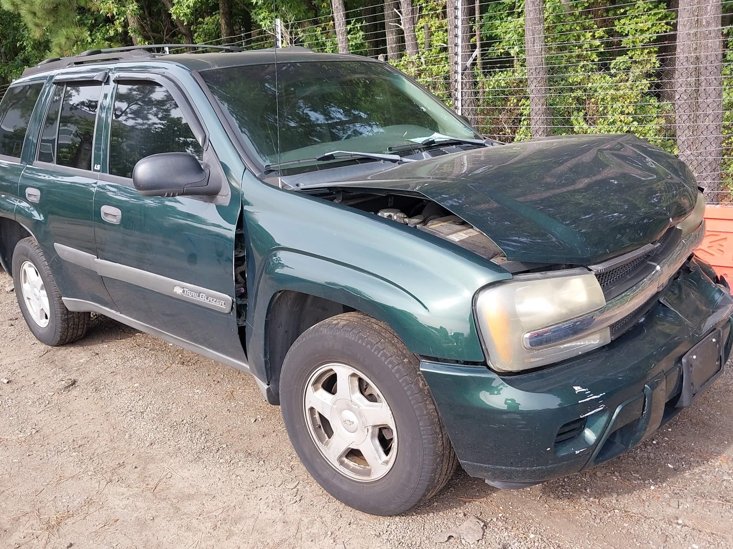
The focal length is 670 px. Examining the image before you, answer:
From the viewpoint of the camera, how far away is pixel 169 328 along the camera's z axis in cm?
369

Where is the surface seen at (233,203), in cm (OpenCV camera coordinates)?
(-61, -33, 308)

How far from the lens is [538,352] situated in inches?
92.6

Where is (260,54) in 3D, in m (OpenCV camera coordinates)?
(-0.61, -1.27, 3.89)

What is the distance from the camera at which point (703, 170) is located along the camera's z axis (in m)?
7.51

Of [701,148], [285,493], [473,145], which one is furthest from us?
[701,148]

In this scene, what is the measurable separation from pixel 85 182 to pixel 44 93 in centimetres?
100

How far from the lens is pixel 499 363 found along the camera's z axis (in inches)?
92.1

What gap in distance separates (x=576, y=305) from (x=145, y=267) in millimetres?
2262

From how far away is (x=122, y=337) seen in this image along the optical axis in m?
5.11

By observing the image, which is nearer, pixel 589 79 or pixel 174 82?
pixel 174 82

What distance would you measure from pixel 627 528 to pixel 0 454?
313 cm

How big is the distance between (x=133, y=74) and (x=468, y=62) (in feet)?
18.7

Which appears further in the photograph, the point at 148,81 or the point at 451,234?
the point at 148,81

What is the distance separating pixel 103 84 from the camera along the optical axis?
12.8 feet

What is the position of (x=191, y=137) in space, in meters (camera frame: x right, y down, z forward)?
(-0.87, -0.68, 3.32)

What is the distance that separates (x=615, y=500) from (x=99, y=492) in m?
2.35

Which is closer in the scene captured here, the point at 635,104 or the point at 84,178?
the point at 84,178

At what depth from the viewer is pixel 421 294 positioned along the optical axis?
7.96ft

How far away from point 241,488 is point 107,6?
1386 cm

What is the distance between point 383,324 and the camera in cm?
264

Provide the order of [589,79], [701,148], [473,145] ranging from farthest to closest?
[589,79] → [701,148] → [473,145]

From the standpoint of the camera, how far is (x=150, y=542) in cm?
281
